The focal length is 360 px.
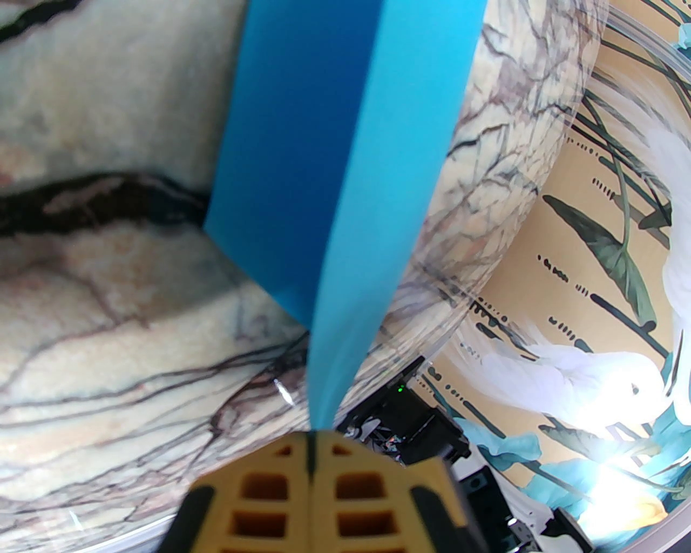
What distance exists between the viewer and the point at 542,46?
16.2 centimetres

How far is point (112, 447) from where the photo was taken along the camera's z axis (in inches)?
4.25

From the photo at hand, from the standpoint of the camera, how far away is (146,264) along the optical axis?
76 millimetres

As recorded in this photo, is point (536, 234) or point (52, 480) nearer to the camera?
point (52, 480)

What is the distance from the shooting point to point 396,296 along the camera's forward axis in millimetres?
228

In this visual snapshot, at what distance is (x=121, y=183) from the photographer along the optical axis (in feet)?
0.197

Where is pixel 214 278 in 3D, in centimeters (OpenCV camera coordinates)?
(-2.7, 0.3, 9.7)

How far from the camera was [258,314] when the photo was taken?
0.124 metres

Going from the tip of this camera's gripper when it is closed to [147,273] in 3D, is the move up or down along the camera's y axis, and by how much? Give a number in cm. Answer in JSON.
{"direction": "up", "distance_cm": 4.4}

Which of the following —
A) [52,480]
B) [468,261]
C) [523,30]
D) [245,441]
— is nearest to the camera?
[52,480]

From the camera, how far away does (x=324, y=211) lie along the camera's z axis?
0.211 ft

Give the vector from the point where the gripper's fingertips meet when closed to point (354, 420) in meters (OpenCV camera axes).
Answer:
(0.058, 0.150, 0.334)

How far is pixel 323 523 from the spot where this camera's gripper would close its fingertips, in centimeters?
4.1

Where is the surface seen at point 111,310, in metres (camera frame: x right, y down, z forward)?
(-0.048, 0.010, 0.076)

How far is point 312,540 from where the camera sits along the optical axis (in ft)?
0.152

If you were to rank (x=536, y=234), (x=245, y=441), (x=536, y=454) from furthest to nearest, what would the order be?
(x=536, y=454), (x=536, y=234), (x=245, y=441)

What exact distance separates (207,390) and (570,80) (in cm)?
45.2

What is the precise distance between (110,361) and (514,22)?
0.215 m

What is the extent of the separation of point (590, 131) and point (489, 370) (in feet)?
1.766

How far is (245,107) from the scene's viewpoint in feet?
0.207

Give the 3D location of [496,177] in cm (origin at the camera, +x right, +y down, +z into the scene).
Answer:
(14.1, -6.8, 24.3)

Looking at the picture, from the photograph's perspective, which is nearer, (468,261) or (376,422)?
(468,261)

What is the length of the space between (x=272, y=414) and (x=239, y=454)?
47 millimetres

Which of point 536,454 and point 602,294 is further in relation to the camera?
point 536,454

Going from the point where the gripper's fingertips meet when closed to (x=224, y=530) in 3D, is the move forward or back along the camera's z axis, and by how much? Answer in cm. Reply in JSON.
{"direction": "back", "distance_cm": 4.3}

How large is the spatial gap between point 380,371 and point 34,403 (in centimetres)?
33.4

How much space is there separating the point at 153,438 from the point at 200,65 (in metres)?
0.137
